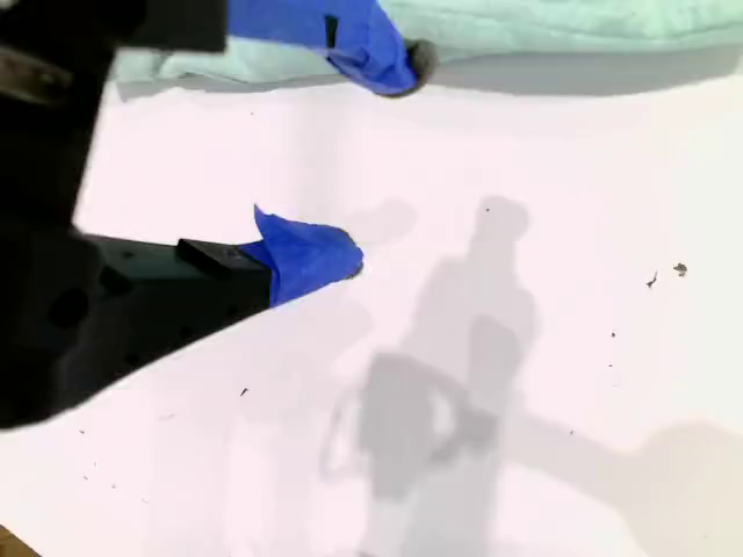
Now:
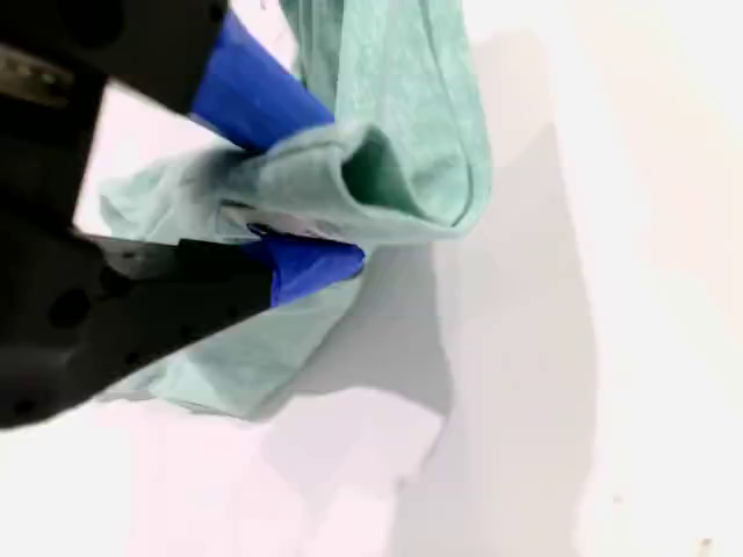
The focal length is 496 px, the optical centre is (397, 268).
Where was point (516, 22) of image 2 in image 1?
out of view
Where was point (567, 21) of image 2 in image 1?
out of view
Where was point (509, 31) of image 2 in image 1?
out of view
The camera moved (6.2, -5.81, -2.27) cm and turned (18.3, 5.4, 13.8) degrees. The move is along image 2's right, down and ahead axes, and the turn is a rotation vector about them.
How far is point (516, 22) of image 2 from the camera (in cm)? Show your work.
Match in image 1: out of view, so can't triangulate
Estimated depth ≈ 20.1 cm
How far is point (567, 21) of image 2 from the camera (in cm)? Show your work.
Match in image 1: out of view, so can't triangulate
Estimated depth ≈ 18.9 cm
